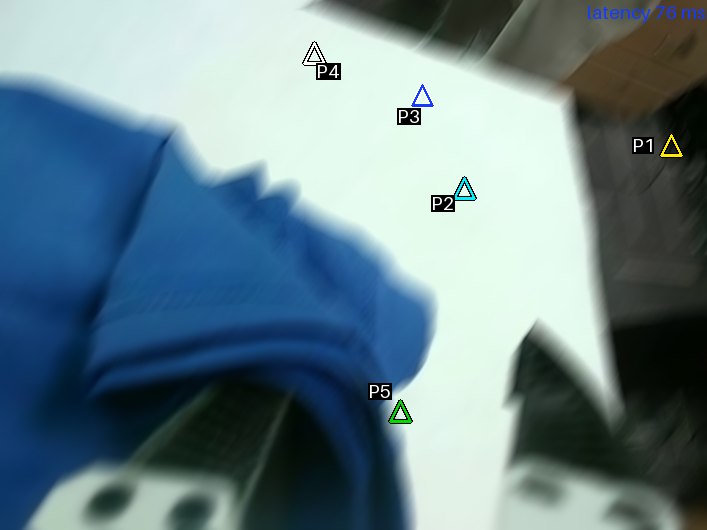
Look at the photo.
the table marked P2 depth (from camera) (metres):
0.327
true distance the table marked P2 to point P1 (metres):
2.119
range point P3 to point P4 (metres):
0.077
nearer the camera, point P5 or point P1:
point P5
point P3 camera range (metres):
0.330
